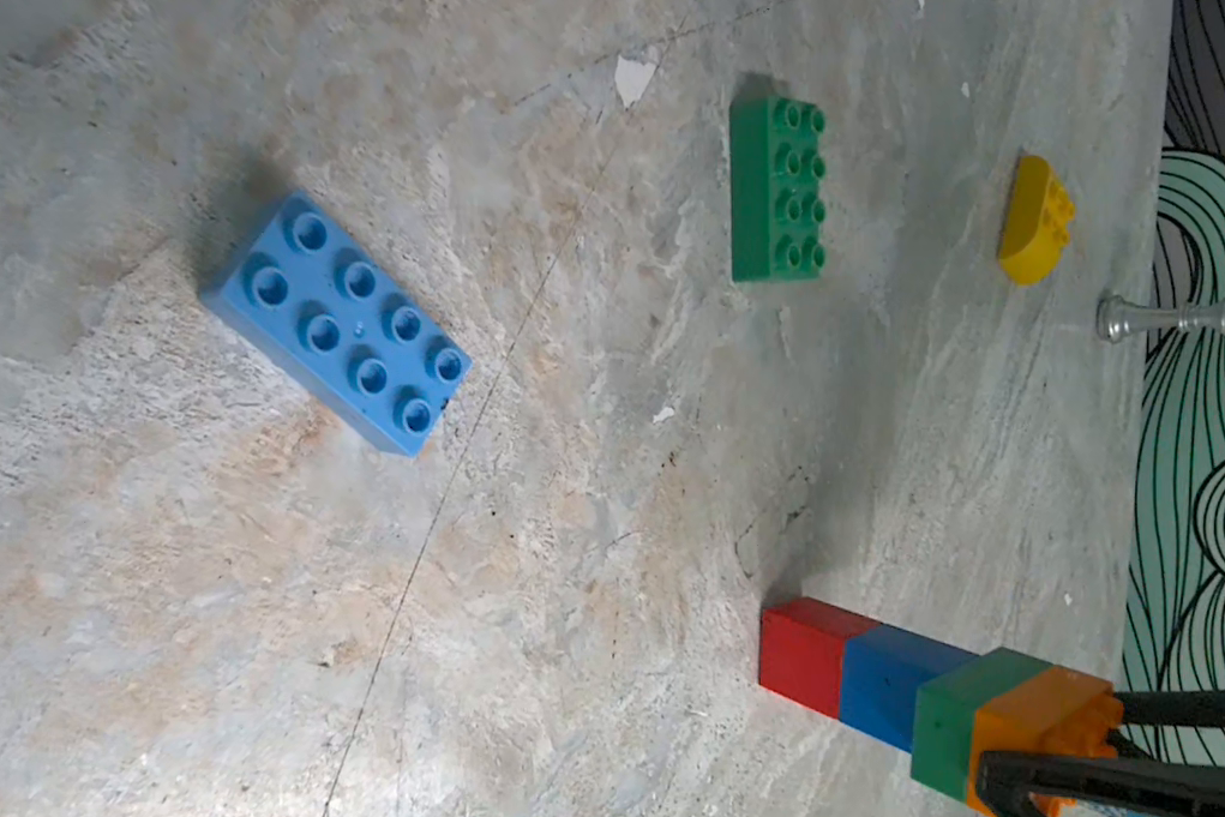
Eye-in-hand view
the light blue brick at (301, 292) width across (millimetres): 34
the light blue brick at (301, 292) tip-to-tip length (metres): 0.064
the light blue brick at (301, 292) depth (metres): 0.196
